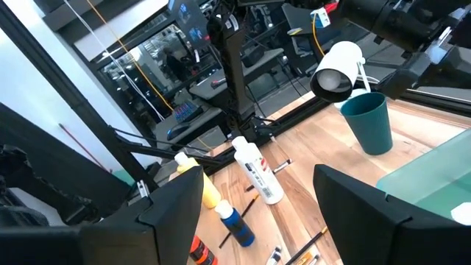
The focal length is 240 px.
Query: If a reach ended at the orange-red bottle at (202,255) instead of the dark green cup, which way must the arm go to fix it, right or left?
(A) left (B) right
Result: B
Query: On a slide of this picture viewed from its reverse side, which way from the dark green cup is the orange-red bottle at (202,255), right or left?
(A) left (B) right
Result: B
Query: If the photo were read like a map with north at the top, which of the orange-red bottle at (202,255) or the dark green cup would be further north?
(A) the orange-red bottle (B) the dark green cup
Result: B
